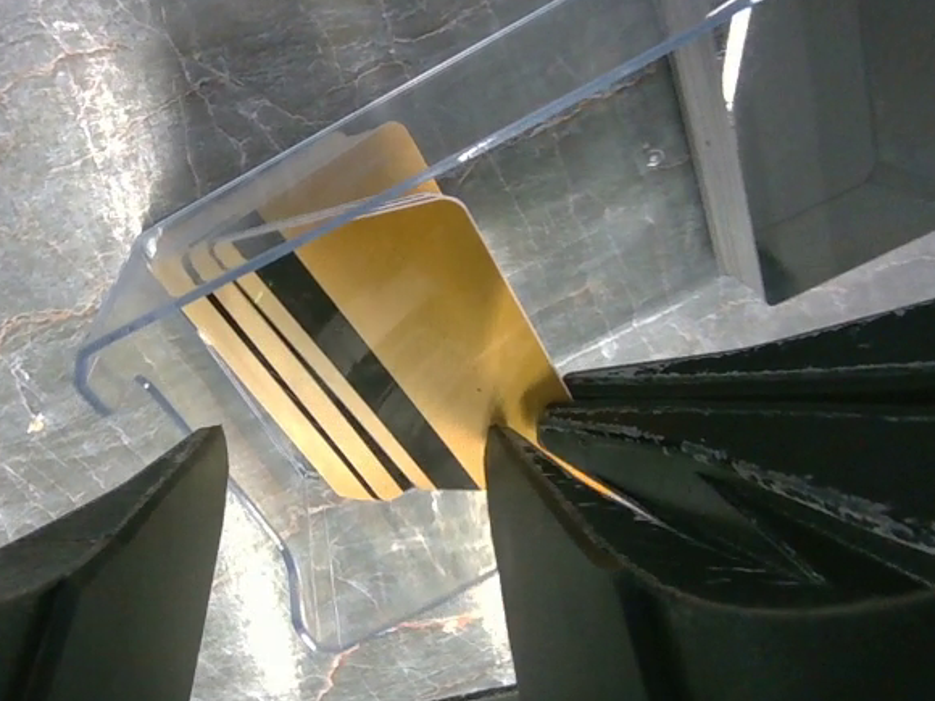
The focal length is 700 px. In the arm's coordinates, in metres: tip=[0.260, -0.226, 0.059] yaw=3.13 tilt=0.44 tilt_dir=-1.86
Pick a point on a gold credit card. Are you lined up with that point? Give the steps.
Gold credit card: pixel (374, 339)
Going straight down, the gripper lands at: (345, 402)
Error right in the image ~ 0.007 m
Error up in the image ~ 0.018 m
Image right, in the arm's axes = (cos(yaw), sin(yaw)) = (cos(3.13), sin(3.13)) = (-1.000, 0.012)
Image up, in the arm's axes = (-sin(yaw), cos(yaw)) = (-0.012, -1.000)
Move = error right * image right + error up * image up = 0.007 * (-1.000, 0.012) + 0.018 * (-0.012, -1.000) = (-0.007, -0.018) m
Target = tip + move = (0.260, -0.226) + (-0.007, -0.018) = (0.253, -0.244) m
Length of the move = sqrt((-0.007)**2 + (-0.018)**2) = 0.019 m
Lined up (within 0.02 m)? 0.019 < 0.02, so yes
